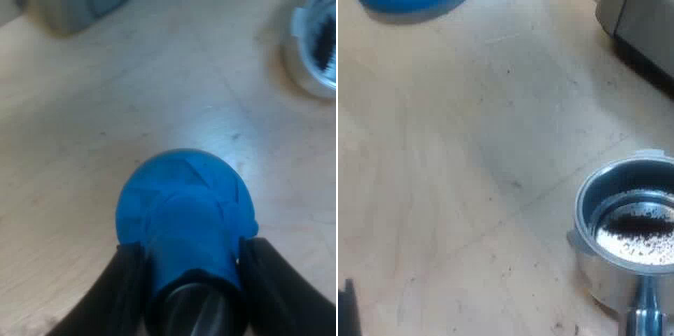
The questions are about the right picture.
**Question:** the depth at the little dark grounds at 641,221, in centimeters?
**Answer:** 26.2 centimeters

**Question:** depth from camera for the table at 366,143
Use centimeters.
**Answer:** 32.3 centimeters

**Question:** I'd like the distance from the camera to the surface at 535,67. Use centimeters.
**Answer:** 35.3 centimeters

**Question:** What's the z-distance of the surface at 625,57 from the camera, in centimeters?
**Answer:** 35.6 centimeters

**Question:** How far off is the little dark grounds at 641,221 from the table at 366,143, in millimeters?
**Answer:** 140 millimeters

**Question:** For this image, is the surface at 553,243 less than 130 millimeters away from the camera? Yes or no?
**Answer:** No

